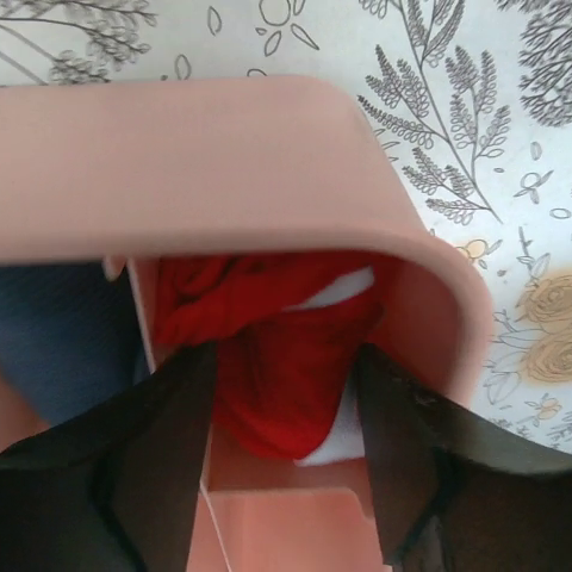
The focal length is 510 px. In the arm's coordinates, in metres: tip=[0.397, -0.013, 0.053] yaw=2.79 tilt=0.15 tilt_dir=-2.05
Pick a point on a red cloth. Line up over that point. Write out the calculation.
Red cloth: at (225, 294)
Spot straight below the gripper: (282, 355)
Offset right in the picture ≈ -0.013 m
Offset up in the picture ≈ 0.033 m
Picture right, in the arm's axes = (cos(yaw), sin(yaw)) = (cos(2.79), sin(2.79)) = (-0.939, 0.344)
Picture up, in the arm's axes = (-sin(yaw), cos(yaw)) = (-0.344, -0.939)
Move = offset right × picture right + offset up × picture up = -0.013 × (-0.939, 0.344) + 0.033 × (-0.344, -0.939) = (0.001, -0.035) m
New position = tip + move = (0.397, -0.013) + (0.001, -0.035) = (0.398, -0.048) m
Distance to move = √(0.001² + (-0.035)²) = 0.035 m
Lined up to begin with (within 0.02 m)? 0.035 ≥ 0.02, so no
